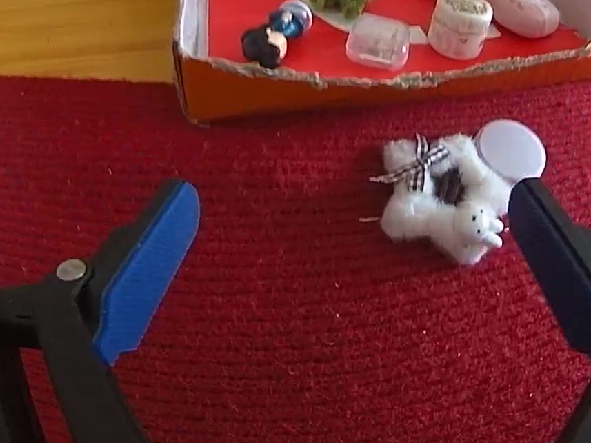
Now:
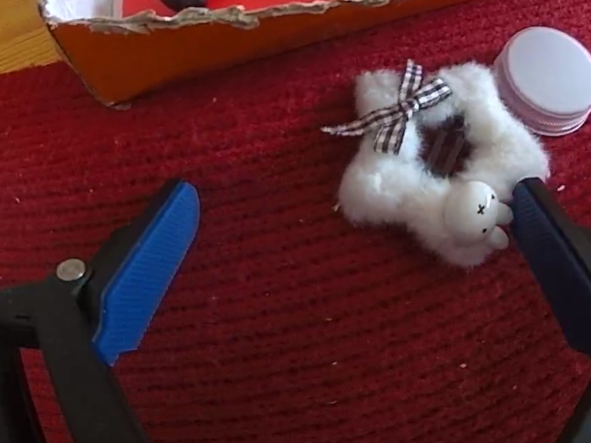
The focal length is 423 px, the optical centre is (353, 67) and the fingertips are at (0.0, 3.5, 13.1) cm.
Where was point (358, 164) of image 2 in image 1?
[396, 199]
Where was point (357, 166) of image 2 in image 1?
[396, 200]
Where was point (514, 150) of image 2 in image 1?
[493, 187]
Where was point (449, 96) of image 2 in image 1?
[448, 155]
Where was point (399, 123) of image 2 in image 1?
[420, 173]
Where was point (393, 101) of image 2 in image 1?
[413, 159]
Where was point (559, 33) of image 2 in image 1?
[522, 126]
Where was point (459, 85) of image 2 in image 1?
[453, 147]
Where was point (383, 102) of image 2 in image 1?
[407, 160]
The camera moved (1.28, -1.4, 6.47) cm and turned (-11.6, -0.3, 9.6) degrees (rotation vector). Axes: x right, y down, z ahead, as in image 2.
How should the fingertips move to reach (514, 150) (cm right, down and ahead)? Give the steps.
Match in image 1: (493, 187)
Lens distortion: too large to triangulate
Depth ≈ 11.5 cm
Right of the camera ≈ 4.7 cm
Down from the camera ≈ 2.4 cm
From the fingertips = (right, down, depth) − fingertips = (4.7, 2.4, 11.5) − (0.0, 3.5, 13.1) = (4.7, -1.1, -1.6) cm
Would closing now pinch that exact spot? maybe
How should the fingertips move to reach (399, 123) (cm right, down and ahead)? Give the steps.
Match in image 1: (420, 173)
Lens distortion: small
With the camera's turn undone = (420, 173) rotated by (11.6, 0.3, -9.6) degrees = (430, 73)
Shift in y = 73 − 123 = -50 px
Pixels from centre = 73 − 67 = 6 px
Depth = (focal length × move down − pixels from centre × move ahead) / shift = (423 × (-1.4) − 6 × 6.47) / (-50) = (-592.2 − 38.82) / (-50) = -631.02 / (-50) = 12.6 cm
Right of the camera = (x − centre x) × depth / focal length = (399 − 353) × 12.6 / 423 = 1.4 cm
Down from the camera = (y − centre y) × depth / focal length = (123 − 67) × 12.6 / 423 = 1.7 cm
From the fingertips = (right, down, depth) − fingertips = (1.4, 1.7, 12.6) − (0.0, 3.5, 13.1) = (1.4, -1.8, -0.5) cm
Would closing now pinch that exact spot? no
